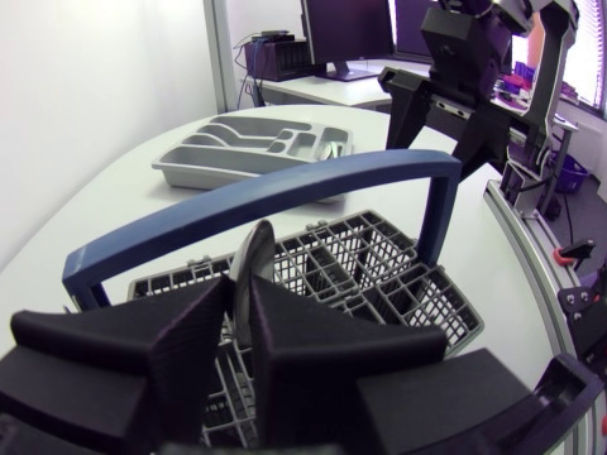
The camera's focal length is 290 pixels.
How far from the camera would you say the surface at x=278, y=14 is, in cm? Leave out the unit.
165.3
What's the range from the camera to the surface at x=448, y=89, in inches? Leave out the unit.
7.8
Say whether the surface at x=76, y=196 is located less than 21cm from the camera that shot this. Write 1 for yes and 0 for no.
0
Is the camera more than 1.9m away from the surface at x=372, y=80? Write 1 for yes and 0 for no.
0
